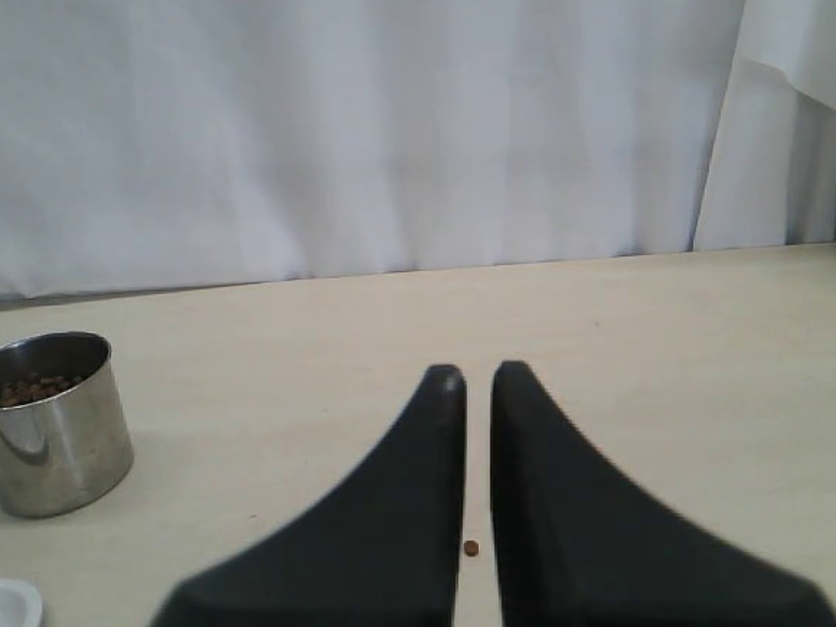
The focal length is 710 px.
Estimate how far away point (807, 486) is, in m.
0.413
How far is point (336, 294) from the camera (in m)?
0.666
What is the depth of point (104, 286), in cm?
68.3
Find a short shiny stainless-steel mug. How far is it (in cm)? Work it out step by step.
Position in the image: (62, 446)
Edges: (64, 333), (64, 510)
Size in the image = 510 - 333 = 177 px
Actual size ~ 11.0 cm
Distance from the camera = focal length * actual size / size in the image = 710 * 11.0 / 177 = 44.1 cm
